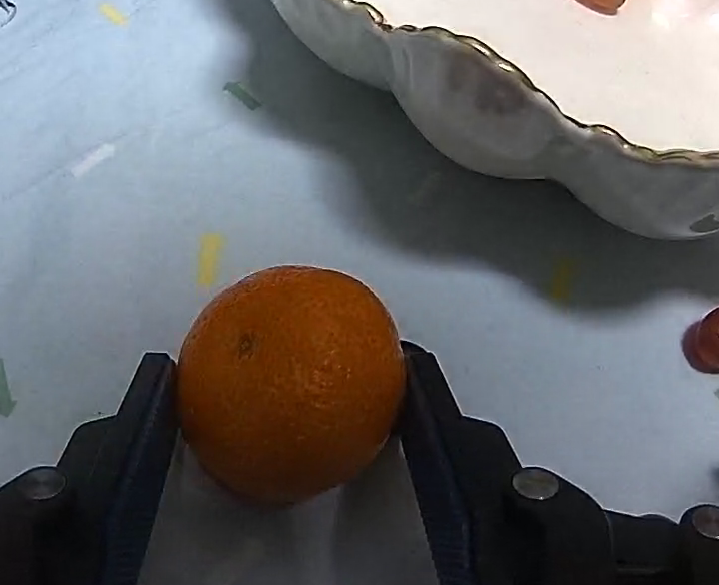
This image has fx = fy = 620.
What's the extra depth of pixel (144, 203) beyond the large orange @ (292, 383)? No need to be exact. Reply in plain English.
Taking the large orange @ (292, 383) as the reference, pixel (144, 203) is farther away by 0.06 metres.
What's the extra depth of pixel (639, 422) beyond pixel (257, 287)? No need to be exact. Reply in plain English.
Taking pixel (257, 287) as the reference, pixel (639, 422) is farther away by 0.03 metres.
How far does pixel (53, 201) lie from the point of view of this shot? No need to be exact. Reply in plain English.
Measured from the camera, pixel (53, 201) is 0.15 metres away.
Report the depth value at pixel (355, 210). No need to be exact. Reply in plain English.
Looking through the camera, pixel (355, 210) is about 0.17 metres away.
depth from camera for pixel (72, 152)
No need to be exact. Reply in plain English.
Pixel (72, 152) is at a depth of 0.16 metres.
How far does pixel (353, 143) lie from the point of view of this shot? No need to be exact. Reply in plain English.
The picture puts pixel (353, 143) at a depth of 0.18 metres.
